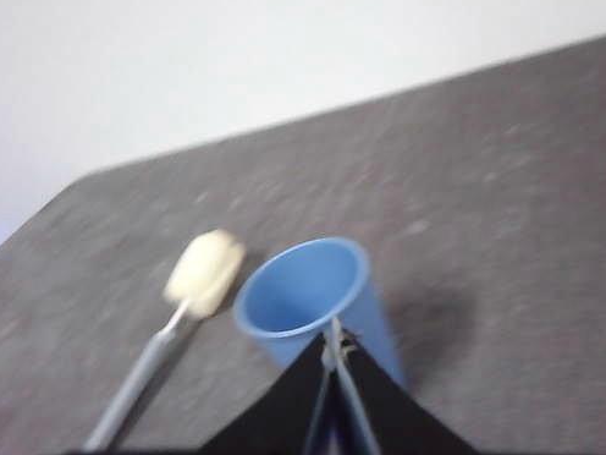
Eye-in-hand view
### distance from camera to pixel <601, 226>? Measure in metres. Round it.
roughly 0.40 m

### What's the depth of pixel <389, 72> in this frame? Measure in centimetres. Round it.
roughly 75 cm

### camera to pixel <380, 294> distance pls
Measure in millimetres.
roughly 448 mm

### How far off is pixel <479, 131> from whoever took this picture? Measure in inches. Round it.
roughly 23 in

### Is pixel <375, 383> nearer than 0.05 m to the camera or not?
no

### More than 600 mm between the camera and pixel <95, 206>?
yes

